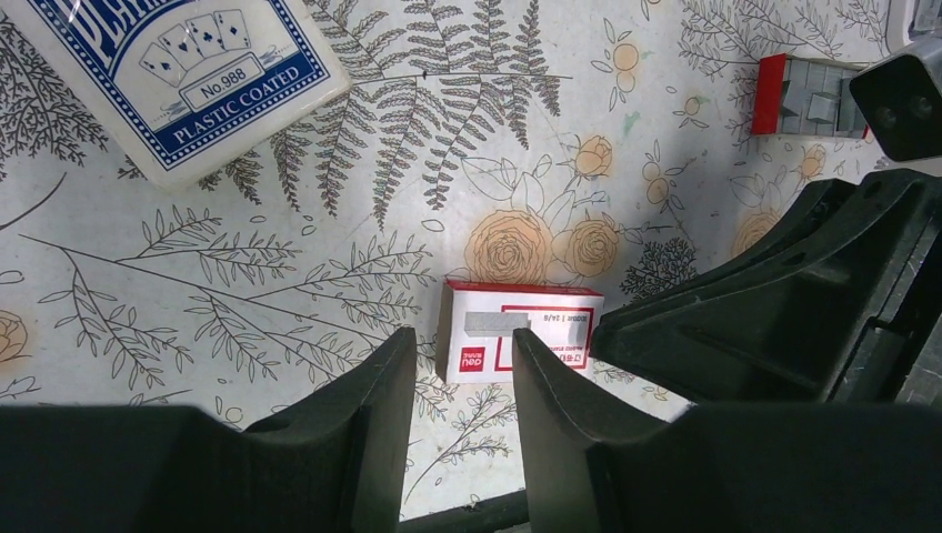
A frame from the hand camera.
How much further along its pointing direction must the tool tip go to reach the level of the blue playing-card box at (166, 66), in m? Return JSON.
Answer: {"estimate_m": 0.05}
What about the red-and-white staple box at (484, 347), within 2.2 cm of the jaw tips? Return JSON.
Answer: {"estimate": false}
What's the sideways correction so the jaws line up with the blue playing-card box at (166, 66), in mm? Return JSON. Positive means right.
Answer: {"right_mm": -82}
